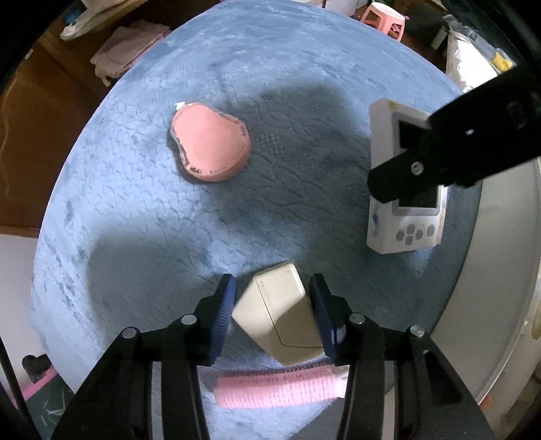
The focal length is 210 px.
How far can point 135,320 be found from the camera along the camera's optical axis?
0.134 meters

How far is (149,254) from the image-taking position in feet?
0.454

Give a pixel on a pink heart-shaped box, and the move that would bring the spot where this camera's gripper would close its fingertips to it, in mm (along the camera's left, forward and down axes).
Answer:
(210, 146), offset (42, 2, -90)

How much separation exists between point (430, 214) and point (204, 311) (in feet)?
0.435

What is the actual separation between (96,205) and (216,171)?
0.130 meters

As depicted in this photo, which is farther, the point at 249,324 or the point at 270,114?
the point at 270,114

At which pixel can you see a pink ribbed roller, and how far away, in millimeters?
(281, 386), 113 millimeters

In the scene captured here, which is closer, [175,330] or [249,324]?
[175,330]

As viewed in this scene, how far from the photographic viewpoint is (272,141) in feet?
0.467

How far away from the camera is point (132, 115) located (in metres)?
0.150

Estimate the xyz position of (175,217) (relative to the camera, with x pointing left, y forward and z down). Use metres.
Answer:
(0.069, 0.140, -0.006)

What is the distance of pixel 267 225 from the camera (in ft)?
0.451

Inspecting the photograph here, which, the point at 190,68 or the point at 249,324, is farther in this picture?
the point at 190,68

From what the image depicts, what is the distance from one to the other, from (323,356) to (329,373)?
1.4cm

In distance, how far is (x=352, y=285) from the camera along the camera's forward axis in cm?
13.2

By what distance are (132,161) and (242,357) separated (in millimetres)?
183

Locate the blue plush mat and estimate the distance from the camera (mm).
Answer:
(304, 68), 148 mm

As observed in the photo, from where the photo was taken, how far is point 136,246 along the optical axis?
0.456 feet

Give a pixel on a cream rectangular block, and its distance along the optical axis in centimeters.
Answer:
(281,315), 10.8 centimeters

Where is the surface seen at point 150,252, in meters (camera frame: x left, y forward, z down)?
(0.091, 0.138, 0.020)

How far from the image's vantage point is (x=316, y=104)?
14.4 cm
